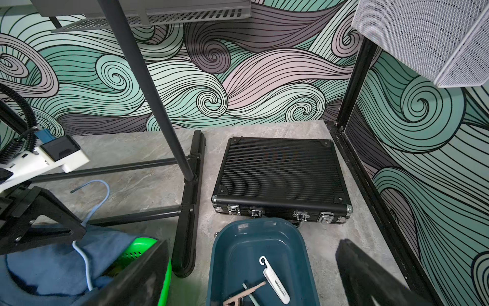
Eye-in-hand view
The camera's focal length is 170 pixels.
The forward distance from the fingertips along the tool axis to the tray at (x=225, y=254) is 16 cm.
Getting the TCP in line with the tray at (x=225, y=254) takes 5 cm left and 23 cm down.
